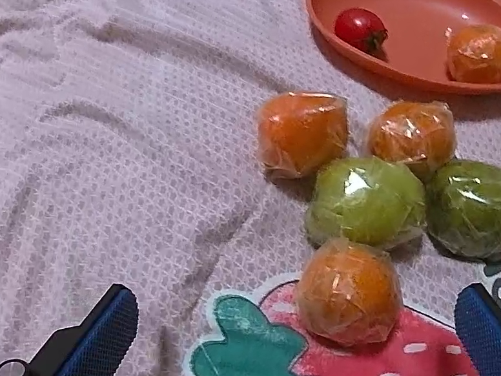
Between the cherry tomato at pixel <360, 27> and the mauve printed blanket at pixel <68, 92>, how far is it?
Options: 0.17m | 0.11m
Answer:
0.17m
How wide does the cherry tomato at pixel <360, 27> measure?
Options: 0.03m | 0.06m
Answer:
0.03m
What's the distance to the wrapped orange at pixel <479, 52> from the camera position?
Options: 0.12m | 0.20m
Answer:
0.20m
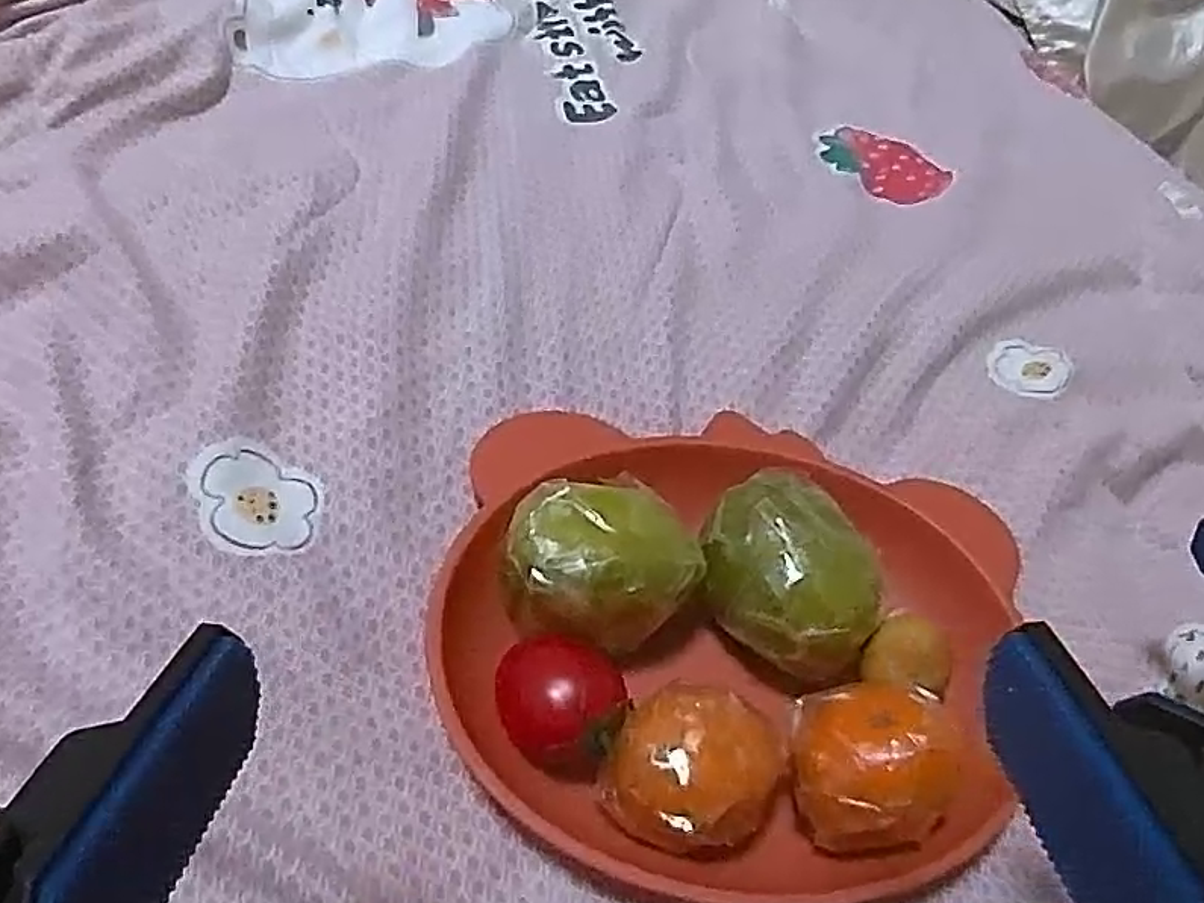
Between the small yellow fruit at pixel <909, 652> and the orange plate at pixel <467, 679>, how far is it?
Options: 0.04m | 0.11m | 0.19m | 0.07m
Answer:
0.11m
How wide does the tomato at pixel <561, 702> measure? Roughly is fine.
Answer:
0.03m
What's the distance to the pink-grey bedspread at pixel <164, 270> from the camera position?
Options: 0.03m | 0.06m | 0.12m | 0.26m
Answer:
0.26m
